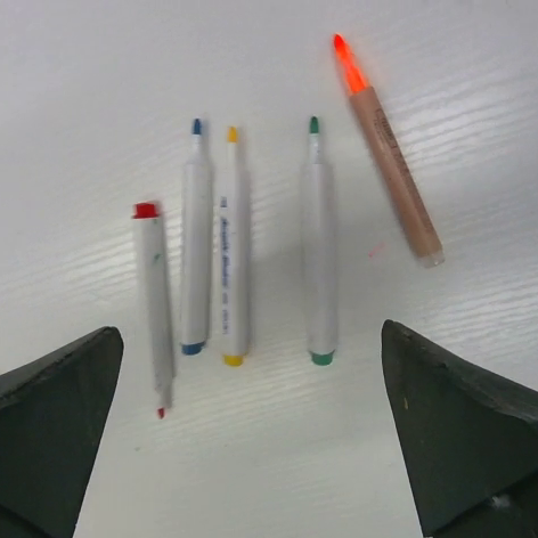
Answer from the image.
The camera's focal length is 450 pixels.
How much distance separates the camera from the brown-ended pen near [408, 204]? Answer in centimeters.
approximately 19 centimetres
Please report the left/right offset of the brown-ended pen near [408, 204] from the gripper. Answer in centimeters.
7 centimetres right
